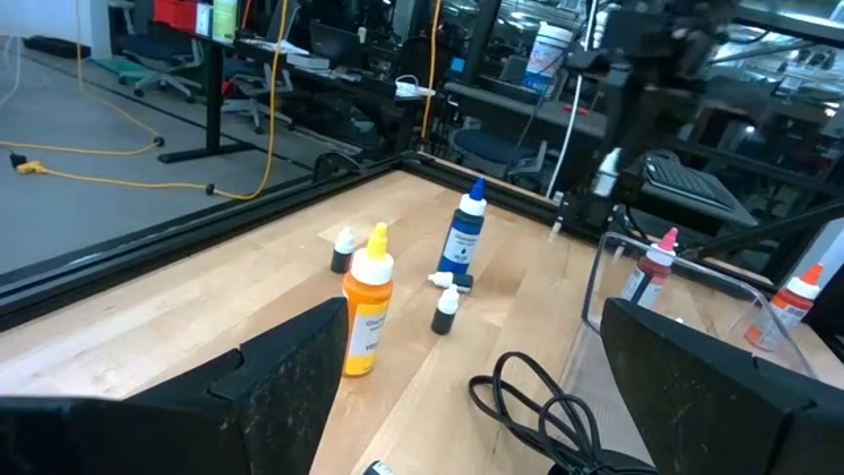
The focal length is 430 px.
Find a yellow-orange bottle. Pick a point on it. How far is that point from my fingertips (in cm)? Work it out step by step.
Where the fingertips would meet: pixel (466, 317), depth ≈ 11.0 cm
Yellow-orange bottle: pixel (367, 281), depth ≈ 29.2 cm
Forward = object depth − fingertip depth = 29.2 − 11.0 = 18.2 cm
Right of the fingertips ≈ -5.0 cm
Down from the fingertips ≈ 0.8 cm
Straight-line distance = √(forward² + right² + down²) = √(18.2² + (-5.0)² + 0.8²) = 18.9 cm
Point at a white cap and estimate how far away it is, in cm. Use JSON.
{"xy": [450, 298], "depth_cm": 39.8}
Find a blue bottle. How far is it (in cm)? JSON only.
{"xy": [467, 222], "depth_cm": 45.0}
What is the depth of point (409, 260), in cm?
51.8
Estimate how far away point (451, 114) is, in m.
1.15
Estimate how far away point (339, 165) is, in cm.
68.1
